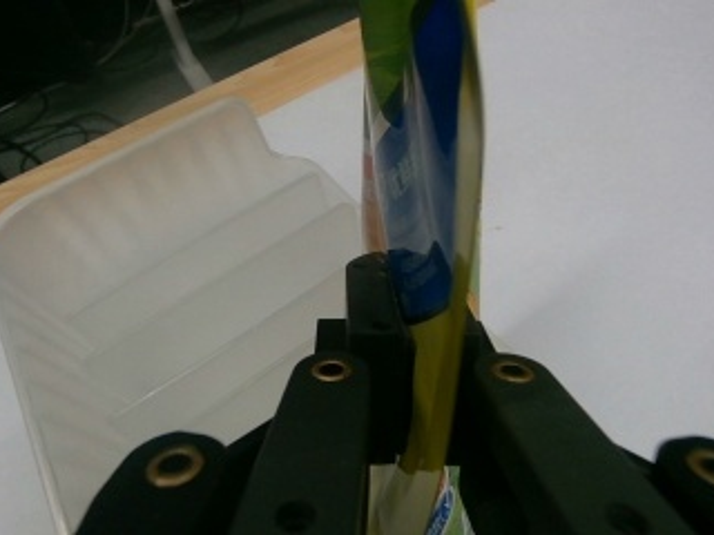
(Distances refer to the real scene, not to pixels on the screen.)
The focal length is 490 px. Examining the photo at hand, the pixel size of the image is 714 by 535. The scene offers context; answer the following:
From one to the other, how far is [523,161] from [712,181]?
0.105 metres

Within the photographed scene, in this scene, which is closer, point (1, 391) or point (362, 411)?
point (362, 411)

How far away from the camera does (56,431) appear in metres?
0.144

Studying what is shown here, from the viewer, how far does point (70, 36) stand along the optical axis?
1.477 m

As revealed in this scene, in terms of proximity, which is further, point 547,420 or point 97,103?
point 97,103

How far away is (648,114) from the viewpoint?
0.315 m

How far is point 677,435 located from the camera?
206 millimetres

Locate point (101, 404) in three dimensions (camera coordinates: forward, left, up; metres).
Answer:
(0.187, 0.100, -0.054)

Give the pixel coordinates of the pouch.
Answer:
[425, 168]

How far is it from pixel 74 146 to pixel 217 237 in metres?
1.420

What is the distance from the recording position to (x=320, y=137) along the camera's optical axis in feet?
1.099

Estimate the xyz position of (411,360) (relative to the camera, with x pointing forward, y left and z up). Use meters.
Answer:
(0.082, -0.009, -0.016)

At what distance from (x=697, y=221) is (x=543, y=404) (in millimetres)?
258

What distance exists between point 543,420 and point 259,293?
0.207 m

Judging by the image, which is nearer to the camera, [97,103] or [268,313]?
[268,313]

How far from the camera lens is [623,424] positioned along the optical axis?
0.691 ft

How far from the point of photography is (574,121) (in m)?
0.318

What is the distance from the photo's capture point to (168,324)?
0.804ft
